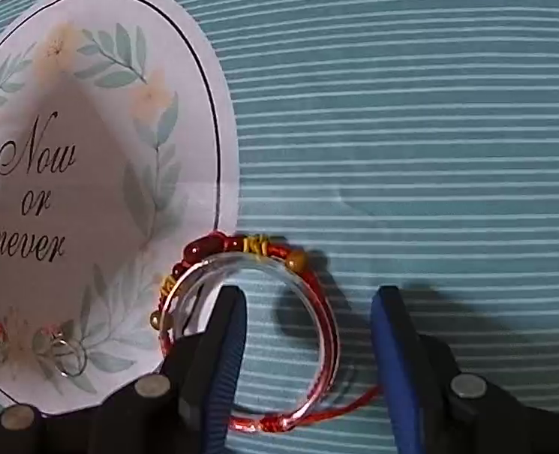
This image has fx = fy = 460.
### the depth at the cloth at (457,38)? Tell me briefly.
Estimated at 5.0 in.

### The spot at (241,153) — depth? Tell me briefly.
Approximately 5.9 in.

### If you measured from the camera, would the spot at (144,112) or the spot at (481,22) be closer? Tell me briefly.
The spot at (481,22).

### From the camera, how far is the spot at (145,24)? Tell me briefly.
Around 6.6 in.

